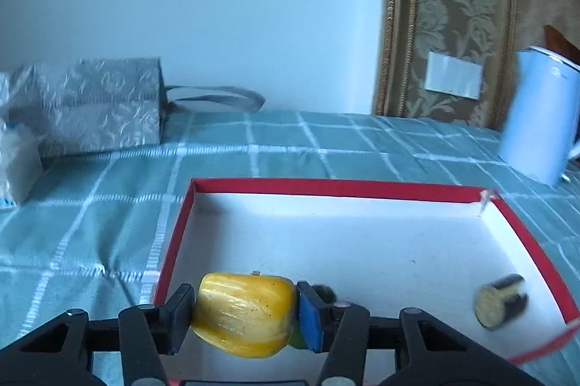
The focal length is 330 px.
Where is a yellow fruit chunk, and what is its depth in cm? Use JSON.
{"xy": [243, 314], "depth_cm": 13.0}
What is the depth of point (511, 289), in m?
0.170
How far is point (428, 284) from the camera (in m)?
0.221
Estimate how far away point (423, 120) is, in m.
0.578
